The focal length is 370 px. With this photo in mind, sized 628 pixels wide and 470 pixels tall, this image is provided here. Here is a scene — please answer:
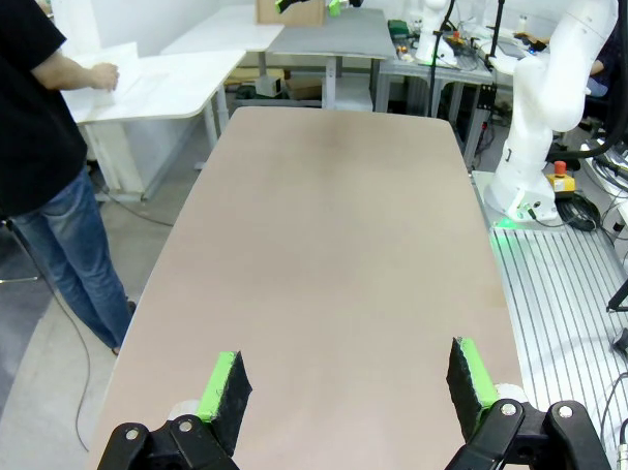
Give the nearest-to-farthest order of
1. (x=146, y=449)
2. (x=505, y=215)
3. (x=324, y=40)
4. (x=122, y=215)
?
(x=146, y=449) → (x=505, y=215) → (x=324, y=40) → (x=122, y=215)

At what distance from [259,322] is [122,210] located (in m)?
2.069

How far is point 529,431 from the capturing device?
79 millimetres

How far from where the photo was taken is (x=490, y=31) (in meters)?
2.320

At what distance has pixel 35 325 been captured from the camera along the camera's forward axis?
154.9 cm

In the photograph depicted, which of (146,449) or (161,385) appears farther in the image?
(161,385)

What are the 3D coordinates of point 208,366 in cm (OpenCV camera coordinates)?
(-15.1, 18.5, 49.4)

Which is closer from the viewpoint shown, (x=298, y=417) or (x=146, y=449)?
(x=146, y=449)

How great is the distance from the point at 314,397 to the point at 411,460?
153 millimetres

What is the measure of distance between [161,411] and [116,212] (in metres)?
2.118

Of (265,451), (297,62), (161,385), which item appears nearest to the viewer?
(265,451)

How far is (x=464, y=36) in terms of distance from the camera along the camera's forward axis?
2.175 metres

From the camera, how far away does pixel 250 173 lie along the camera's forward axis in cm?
81.5

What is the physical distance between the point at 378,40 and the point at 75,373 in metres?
2.304

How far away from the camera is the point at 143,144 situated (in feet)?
7.200

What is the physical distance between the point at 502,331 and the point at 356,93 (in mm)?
2014

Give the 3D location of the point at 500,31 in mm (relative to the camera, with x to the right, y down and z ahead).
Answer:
(1403, -1586, 2327)

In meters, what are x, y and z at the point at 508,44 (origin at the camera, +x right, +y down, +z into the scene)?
(1.265, -1.279, 2.021)

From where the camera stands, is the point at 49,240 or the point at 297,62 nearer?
the point at 49,240

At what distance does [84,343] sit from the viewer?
1.502 meters

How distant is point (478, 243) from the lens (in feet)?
2.177

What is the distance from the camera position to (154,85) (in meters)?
1.246

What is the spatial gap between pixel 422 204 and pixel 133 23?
6.292 ft
